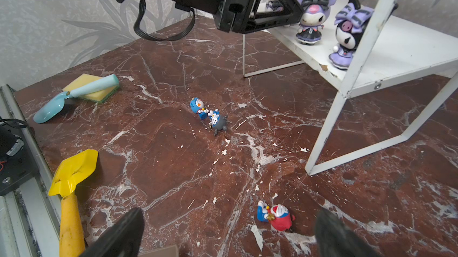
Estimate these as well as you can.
Under the rule 'ignore the grey-headed toy located at 219,121 unless it is the nearer of it and the red-headed toy located at 277,216 to the lens', is the grey-headed toy located at 219,121 ignored?
Answer: yes
To move the view from the red-headed toy located at 277,216 over to the blue toy located at 198,107, should the camera pan left or right?
Answer: left
If the grey-headed toy located at 219,121 and the red-headed toy located at 277,216 were slid sideways until both sat on one line of sight from the camera, which would block the view of the other, the red-headed toy located at 277,216 or the grey-headed toy located at 219,121?
Answer: the red-headed toy
